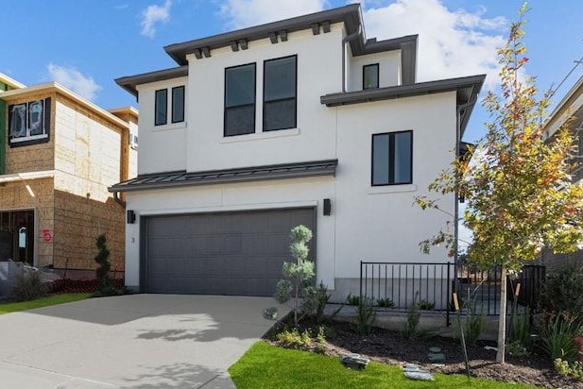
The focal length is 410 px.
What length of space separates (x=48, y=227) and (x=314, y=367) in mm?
13150

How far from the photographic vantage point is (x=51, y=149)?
15.5m

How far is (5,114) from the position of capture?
54.8 feet

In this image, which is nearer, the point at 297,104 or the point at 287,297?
the point at 287,297

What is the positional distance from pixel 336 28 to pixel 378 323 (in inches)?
292

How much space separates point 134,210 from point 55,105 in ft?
22.0

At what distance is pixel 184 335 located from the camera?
7.07 metres

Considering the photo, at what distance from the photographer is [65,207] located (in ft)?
51.3

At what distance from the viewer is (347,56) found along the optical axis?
37.0 ft

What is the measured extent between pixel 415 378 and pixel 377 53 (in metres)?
9.93

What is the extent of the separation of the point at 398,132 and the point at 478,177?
13.6 ft

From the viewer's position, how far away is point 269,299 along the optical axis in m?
10.3

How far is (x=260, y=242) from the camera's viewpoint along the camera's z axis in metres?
11.0

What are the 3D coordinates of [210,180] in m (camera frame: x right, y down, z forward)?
(-2.19, -0.37, 11.10)

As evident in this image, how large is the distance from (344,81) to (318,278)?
5.15 meters

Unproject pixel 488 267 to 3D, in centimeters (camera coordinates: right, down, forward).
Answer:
(299, 111, 624)

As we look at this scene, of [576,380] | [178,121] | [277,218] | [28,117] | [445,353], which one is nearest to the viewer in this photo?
[576,380]

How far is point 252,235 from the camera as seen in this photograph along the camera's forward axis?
11.1m

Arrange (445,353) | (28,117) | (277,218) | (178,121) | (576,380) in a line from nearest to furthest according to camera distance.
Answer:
(576,380) < (445,353) < (277,218) < (178,121) < (28,117)

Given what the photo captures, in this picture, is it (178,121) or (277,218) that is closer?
(277,218)

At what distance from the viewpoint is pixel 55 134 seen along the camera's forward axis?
15597 mm

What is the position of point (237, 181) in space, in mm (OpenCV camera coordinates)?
(-1429, -338, 10907)

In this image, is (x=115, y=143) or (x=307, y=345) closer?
(x=307, y=345)
